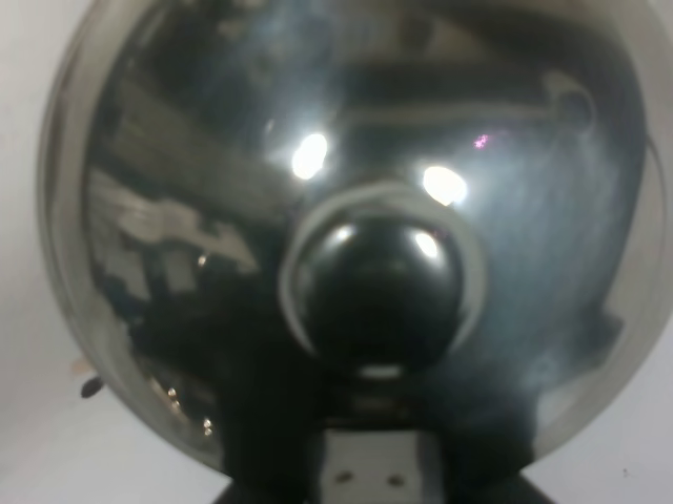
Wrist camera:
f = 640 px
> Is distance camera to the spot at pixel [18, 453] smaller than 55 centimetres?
yes
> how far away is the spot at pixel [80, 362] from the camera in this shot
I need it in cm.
about 23.9 centimetres
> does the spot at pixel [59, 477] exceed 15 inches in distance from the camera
no
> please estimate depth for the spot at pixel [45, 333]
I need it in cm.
about 22.1 centimetres
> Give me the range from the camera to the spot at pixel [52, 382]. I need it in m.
about 0.235 metres
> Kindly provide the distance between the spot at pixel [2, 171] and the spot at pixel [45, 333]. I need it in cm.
about 6.5 centimetres
